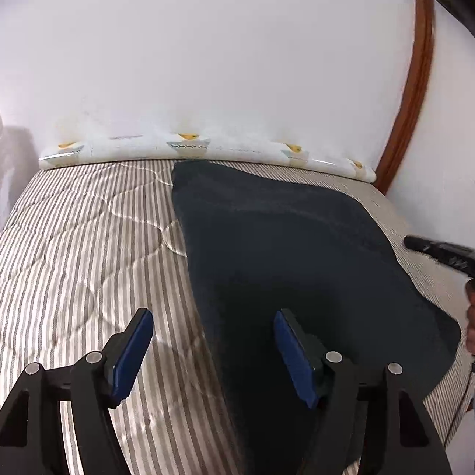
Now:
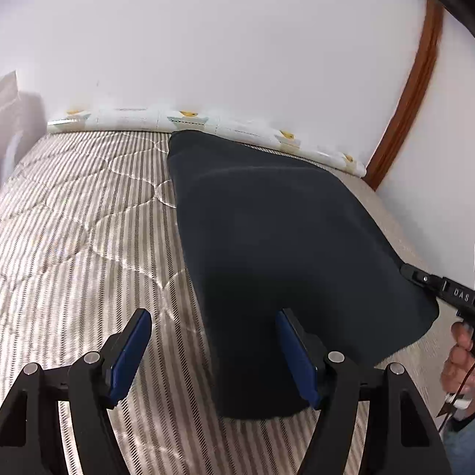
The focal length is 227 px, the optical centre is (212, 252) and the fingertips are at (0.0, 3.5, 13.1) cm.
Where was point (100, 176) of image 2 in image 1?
[100, 221]
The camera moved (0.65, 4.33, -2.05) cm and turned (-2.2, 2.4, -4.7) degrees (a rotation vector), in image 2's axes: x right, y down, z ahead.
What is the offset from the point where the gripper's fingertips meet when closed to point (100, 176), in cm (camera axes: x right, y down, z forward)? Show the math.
Same point in image 1: (100, 221)
Lens distortion: too large to triangulate
Estimated depth ≈ 26.2 cm
Right of the camera ≈ -15.0 cm
Down from the camera ≈ -10.1 cm
Offset = (right, down, depth) − fingertips = (-15.0, -10.1, 26.2) − (0.0, 3.5, 13.1) = (-15.0, -13.6, 13.1) cm
Between the fingers? no
